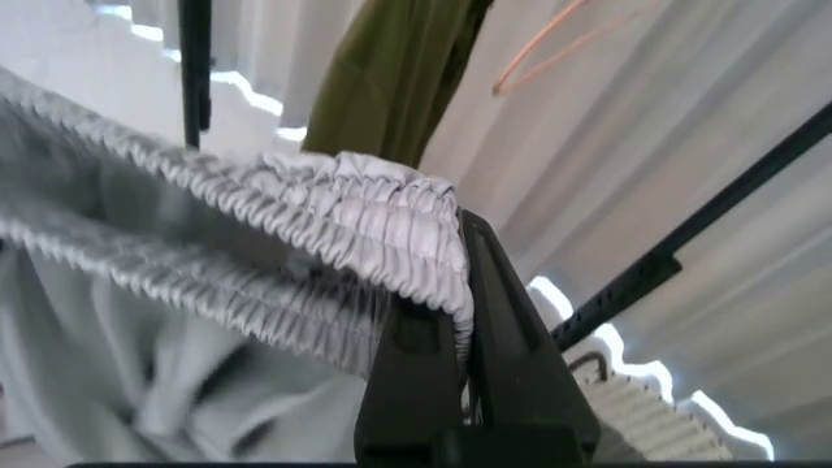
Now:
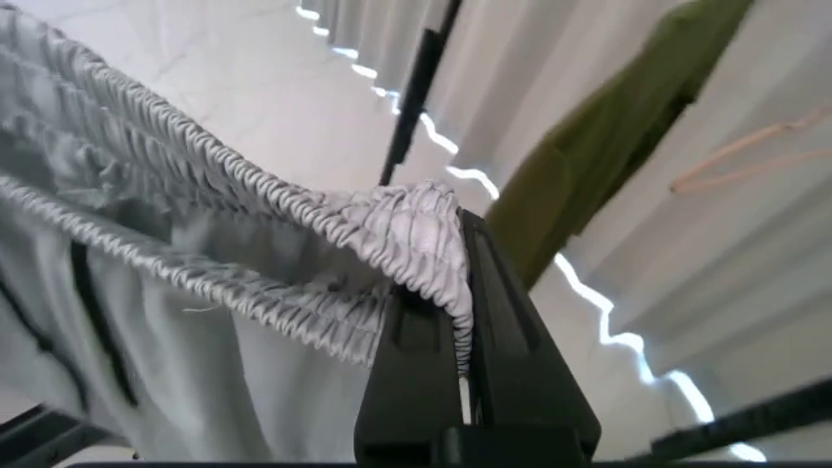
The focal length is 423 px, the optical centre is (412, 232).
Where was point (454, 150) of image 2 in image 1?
[279, 110]
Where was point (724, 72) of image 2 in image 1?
out of view
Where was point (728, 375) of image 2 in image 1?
[575, 268]
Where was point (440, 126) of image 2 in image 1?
[256, 85]
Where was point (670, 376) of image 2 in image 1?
[534, 283]
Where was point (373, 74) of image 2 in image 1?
[159, 35]
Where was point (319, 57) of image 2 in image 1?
[85, 21]
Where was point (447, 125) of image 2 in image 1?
[265, 82]
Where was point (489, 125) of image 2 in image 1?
[310, 75]
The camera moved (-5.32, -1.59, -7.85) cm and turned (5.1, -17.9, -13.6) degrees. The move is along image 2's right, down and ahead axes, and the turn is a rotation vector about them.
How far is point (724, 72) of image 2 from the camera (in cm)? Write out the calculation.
Same point in image 1: out of view, so can't triangulate
Depth ≈ 95.6 cm
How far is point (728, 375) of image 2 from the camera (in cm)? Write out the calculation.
Same point in image 1: (575, 268)
Lens distortion: small
Corrected for the turn = (575, 268) rotated by (-5.1, 17.9, 13.6) degrees = (735, 381)
Parallax in x = 735 - 728 = 7 px, too small to triangulate
Depth ≈ 117.5 cm
